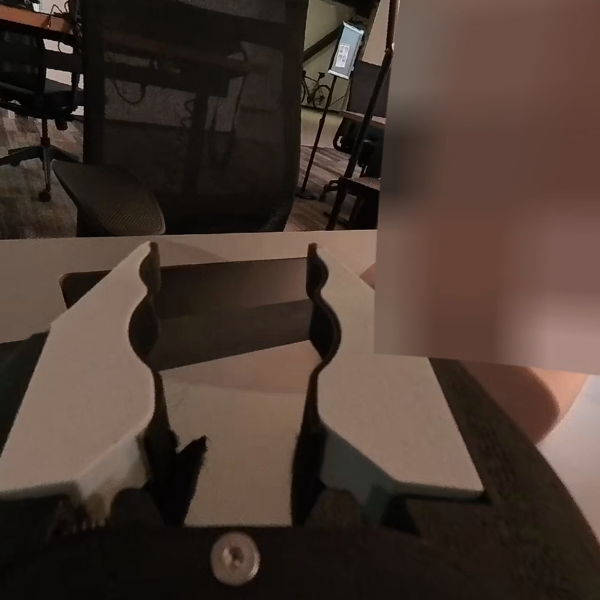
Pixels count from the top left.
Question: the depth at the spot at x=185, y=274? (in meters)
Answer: Approximately 0.329 m.

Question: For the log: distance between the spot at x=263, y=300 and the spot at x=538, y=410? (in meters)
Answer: Approximately 0.192 m.

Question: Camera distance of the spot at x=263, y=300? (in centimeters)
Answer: Approximately 32.9 cm.

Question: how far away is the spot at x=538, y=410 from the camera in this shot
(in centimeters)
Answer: Approximately 25.5 cm.

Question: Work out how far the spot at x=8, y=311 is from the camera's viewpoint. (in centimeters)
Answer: Approximately 22.7 cm.

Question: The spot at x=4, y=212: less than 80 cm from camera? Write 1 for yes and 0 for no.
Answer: 0

